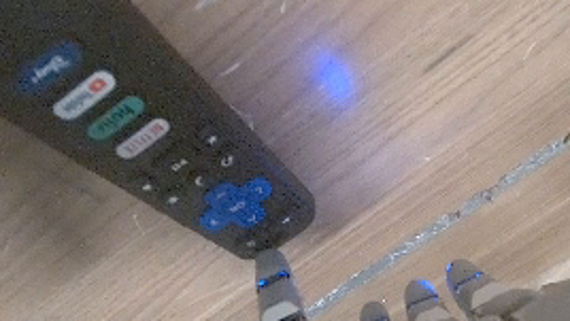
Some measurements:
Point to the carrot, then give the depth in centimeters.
not in view

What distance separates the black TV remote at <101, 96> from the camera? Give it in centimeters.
13.2

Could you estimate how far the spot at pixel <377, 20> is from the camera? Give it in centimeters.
16.7

